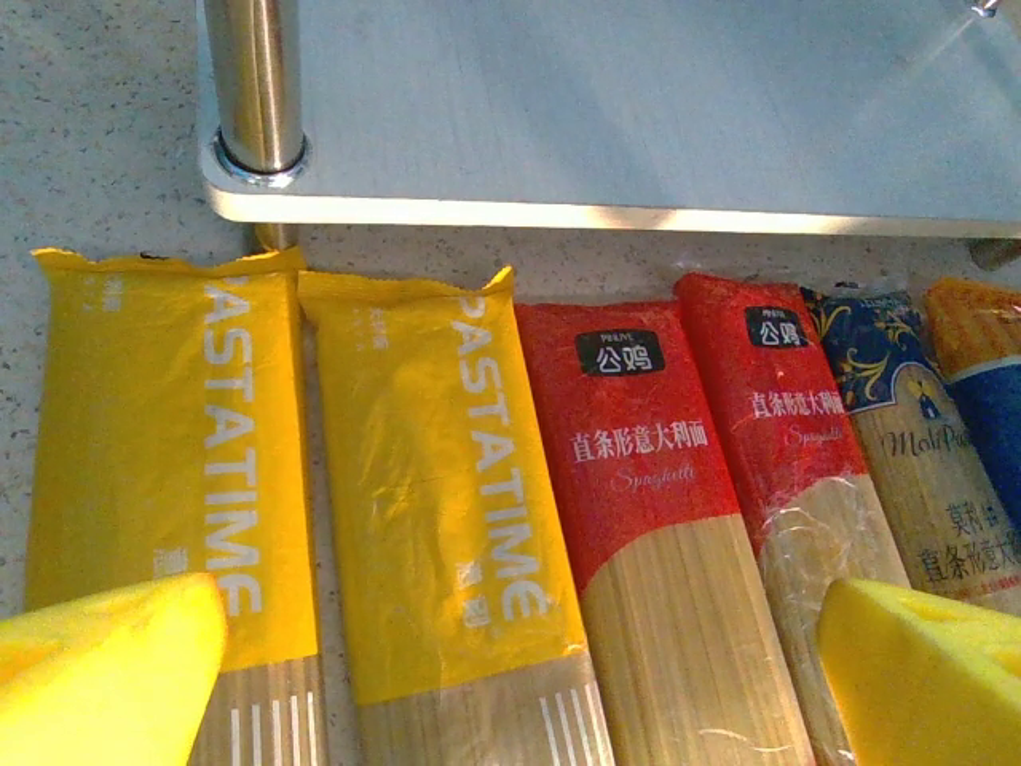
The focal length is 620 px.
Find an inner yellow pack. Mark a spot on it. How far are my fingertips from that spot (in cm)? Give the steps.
Where the fingertips would meet: at (518, 610), depth ≈ 9.3 cm
Inner yellow pack: at (433, 497), depth ≈ 22.2 cm
Forward = object depth - fingertip depth = 22.2 - 9.3 = 12.9 cm
Right of the fingertips ≈ -2.9 cm
Down from the fingertips ≈ 0.7 cm
Straight-line distance = √(forward² + right² + down²) = √(12.9² + (-2.9)² + 0.7²) = 13.2 cm
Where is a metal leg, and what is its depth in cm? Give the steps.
Position in the image: (257, 82)
Opposite edges: (217, 96), (298, 89)
Size in pixels = √((298 - 217)² + (96 - 89)²) = 81 px
Real size ≈ 2.4 cm
Depth = focal length · real size / size in pixels = 620 · 2.4 / 81 = 18.4 cm
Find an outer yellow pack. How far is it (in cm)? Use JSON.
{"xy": [168, 433], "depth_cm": 20.1}
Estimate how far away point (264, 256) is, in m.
0.243
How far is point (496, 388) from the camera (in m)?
0.242
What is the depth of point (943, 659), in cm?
6.7
